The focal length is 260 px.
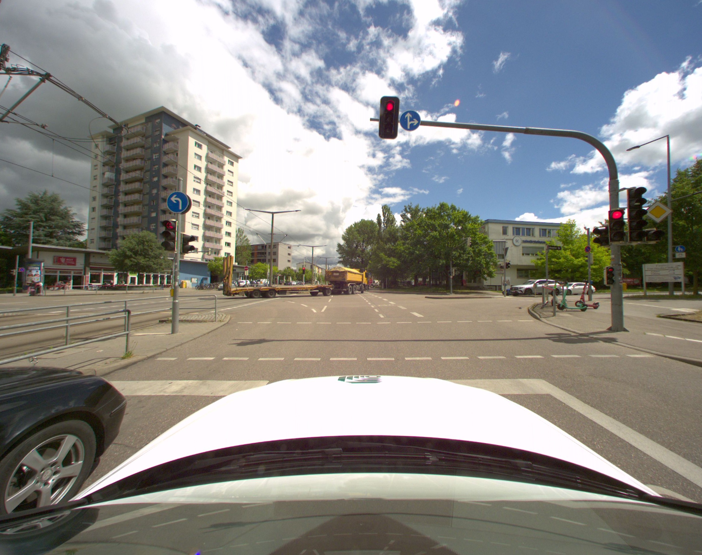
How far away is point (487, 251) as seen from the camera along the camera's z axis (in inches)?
1328

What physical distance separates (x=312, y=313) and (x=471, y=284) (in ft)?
127

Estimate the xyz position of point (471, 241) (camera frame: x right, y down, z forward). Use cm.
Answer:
(1466, -436, 3322)

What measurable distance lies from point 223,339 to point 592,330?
9661 millimetres

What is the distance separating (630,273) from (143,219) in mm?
94707

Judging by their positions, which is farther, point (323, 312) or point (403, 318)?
point (323, 312)

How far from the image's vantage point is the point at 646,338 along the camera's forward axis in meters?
5.95

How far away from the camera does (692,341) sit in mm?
5731

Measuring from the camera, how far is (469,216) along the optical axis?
32995 mm

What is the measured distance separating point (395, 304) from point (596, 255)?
34692mm

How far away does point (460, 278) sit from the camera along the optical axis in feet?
165

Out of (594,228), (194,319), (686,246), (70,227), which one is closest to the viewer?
(594,228)

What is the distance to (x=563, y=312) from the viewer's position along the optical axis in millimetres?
10266

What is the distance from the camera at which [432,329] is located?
7.60 m

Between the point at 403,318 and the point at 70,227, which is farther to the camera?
the point at 70,227

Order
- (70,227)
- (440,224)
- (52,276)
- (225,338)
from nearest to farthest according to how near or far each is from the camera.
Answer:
(225,338), (440,224), (52,276), (70,227)

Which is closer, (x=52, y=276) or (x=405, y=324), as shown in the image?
(x=405, y=324)

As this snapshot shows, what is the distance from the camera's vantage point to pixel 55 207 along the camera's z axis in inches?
2060

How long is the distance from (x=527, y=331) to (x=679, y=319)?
8392 mm

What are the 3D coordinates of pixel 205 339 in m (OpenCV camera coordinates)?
(-3.81, 1.58, 6.65)

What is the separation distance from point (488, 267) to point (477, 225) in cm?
563

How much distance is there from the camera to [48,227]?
5229 cm

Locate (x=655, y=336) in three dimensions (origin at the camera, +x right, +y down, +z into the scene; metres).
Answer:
(6.94, 1.38, 6.08)
